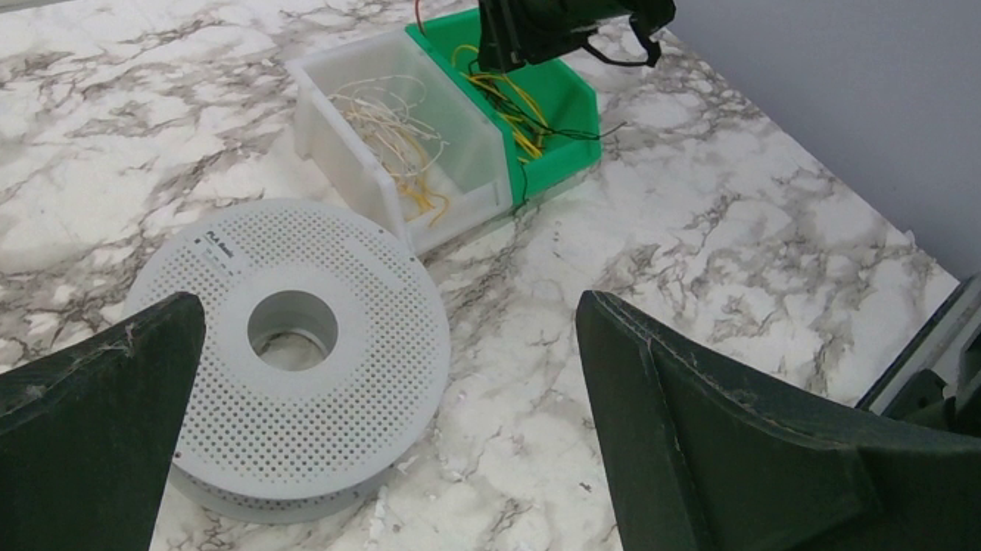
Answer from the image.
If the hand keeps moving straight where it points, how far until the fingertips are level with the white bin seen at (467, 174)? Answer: 313mm
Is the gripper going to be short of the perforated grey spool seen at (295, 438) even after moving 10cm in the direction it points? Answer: nope
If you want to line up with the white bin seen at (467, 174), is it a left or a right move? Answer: right
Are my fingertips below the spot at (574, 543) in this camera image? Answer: nope
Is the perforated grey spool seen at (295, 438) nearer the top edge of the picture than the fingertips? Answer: nope
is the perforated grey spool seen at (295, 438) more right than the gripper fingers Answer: nope
